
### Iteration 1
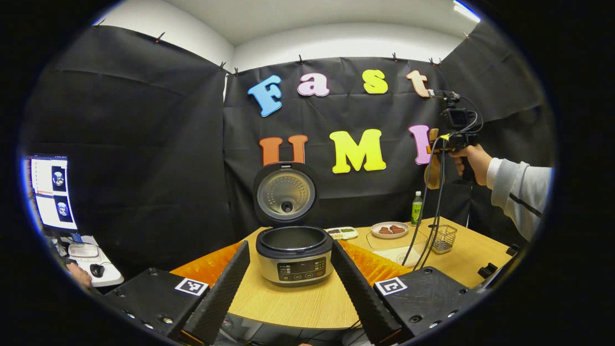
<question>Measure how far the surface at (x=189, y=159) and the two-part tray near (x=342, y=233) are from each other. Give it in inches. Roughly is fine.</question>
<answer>about 38 inches</answer>
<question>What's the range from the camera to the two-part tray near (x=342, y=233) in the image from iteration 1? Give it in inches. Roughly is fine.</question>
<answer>about 33 inches</answer>
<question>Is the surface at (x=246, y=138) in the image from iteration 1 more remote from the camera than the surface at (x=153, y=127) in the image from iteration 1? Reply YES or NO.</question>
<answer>YES</answer>

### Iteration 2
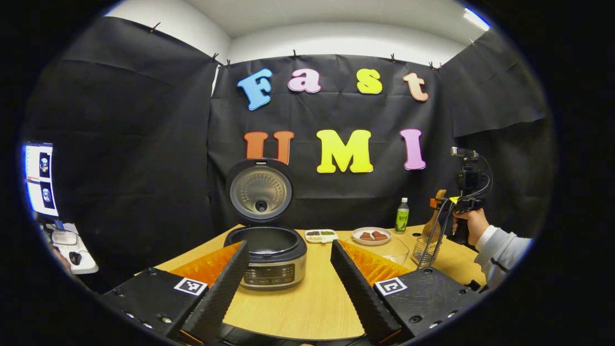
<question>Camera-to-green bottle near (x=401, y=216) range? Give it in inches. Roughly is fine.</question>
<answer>about 31 inches</answer>
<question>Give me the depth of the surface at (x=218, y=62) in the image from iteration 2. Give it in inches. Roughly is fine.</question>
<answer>about 39 inches</answer>
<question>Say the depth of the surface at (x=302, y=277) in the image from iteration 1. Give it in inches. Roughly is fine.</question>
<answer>about 15 inches</answer>
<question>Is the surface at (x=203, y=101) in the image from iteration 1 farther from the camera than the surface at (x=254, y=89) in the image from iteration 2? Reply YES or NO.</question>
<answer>NO</answer>
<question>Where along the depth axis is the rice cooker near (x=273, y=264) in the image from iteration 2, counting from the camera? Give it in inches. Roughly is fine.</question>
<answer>about 14 inches</answer>
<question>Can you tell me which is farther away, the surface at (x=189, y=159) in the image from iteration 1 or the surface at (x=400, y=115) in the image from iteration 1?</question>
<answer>the surface at (x=400, y=115) in the image from iteration 1</answer>
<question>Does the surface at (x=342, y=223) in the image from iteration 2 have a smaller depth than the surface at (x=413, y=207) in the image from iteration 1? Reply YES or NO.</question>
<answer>NO</answer>
